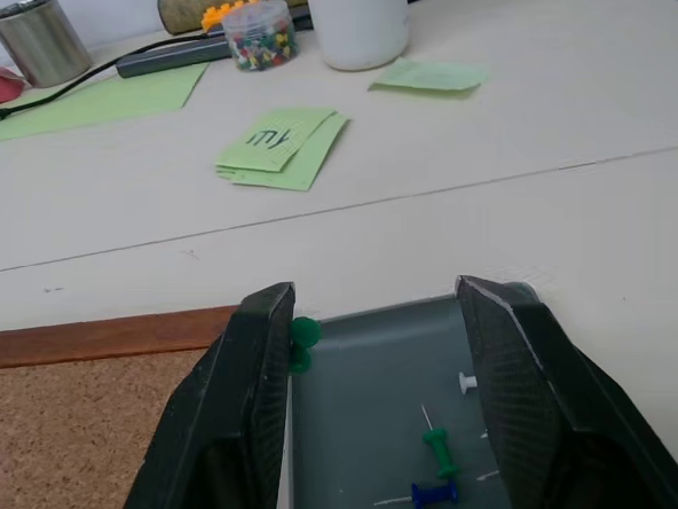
Input: Is it more than 65 mm from the camera to the tray @ (361, 453)? (Y/N)
Output: Y
Input: Is it more than 70 mm from the camera to the spot at pixel (329, 492)? (Y/N)
Output: Y
Input: Is it more than 680 mm from the camera to the spot at pixel (424, 70)? (Y/N)
Output: N
Input: Is it more than 100 mm from the camera to the spot at pixel (600, 164)? (Y/N)
Output: Y
